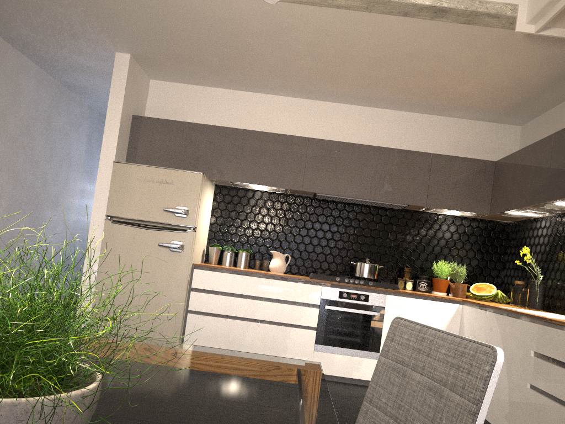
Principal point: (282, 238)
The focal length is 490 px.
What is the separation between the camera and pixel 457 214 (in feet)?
16.1

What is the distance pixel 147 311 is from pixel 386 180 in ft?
8.33

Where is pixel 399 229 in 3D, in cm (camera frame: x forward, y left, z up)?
(503, -120, 9)

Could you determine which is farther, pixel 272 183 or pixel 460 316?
pixel 272 183

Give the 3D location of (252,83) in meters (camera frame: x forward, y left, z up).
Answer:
(4.87, 0.29, 1.55)

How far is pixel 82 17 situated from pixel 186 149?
4.64ft

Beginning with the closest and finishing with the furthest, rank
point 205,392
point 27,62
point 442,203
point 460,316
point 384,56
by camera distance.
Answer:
1. point 205,392
2. point 384,56
3. point 460,316
4. point 442,203
5. point 27,62

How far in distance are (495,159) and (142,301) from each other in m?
3.78

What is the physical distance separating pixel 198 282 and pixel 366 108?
8.18ft

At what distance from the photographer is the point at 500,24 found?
317cm

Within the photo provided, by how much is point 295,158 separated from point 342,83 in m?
0.82

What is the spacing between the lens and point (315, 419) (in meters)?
0.99

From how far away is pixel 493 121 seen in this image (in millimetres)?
5031

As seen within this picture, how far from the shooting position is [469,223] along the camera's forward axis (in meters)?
5.03

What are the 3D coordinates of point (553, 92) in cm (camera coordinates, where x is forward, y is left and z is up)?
(413, -229, 124)

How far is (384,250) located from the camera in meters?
5.03

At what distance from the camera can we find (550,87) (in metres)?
4.03

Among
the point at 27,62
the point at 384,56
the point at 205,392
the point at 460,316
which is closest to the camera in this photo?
the point at 205,392

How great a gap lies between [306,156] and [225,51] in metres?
1.38

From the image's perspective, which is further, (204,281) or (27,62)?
(27,62)

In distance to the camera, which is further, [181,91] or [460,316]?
[181,91]

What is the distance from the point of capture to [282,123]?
16.8 ft

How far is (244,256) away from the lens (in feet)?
16.0
